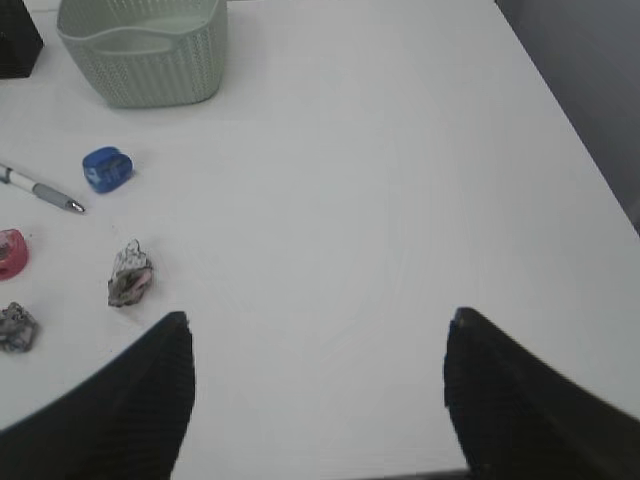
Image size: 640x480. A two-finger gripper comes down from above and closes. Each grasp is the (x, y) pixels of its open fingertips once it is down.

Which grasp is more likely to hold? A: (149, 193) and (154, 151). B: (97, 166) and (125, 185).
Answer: B

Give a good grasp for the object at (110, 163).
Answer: [[80, 167], [127, 196]]

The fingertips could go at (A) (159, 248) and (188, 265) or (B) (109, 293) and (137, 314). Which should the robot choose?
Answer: B

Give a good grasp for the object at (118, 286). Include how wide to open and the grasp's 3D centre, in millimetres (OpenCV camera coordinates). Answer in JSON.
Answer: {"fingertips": [[98, 325], [171, 263]], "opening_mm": 68, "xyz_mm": [-142, 54, 376]}

